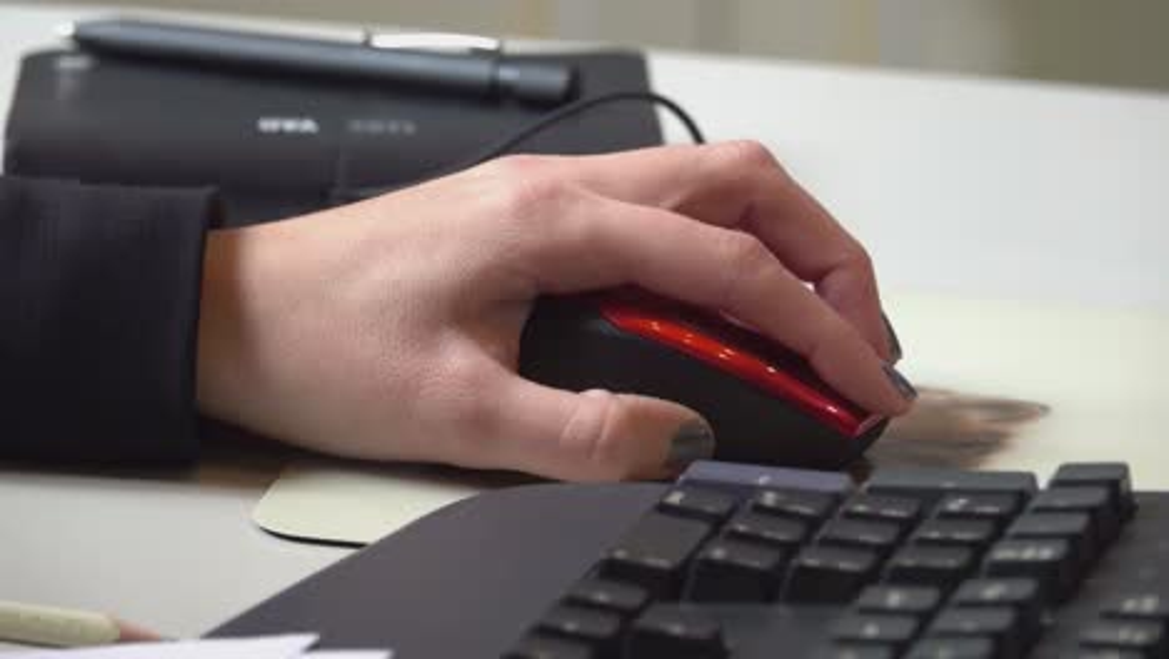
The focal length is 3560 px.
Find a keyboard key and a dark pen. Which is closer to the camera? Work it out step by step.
Keyboard key: pixel (763, 478), depth ≈ 75.3 cm
Dark pen: pixel (333, 58), depth ≈ 113.1 cm
Compare the depths: 75.3 < 113.1
Closer: keyboard key
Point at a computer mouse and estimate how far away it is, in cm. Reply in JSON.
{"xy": [698, 375], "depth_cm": 84.4}
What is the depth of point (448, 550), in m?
0.759
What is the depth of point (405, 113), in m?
1.105
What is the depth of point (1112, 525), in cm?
72.8
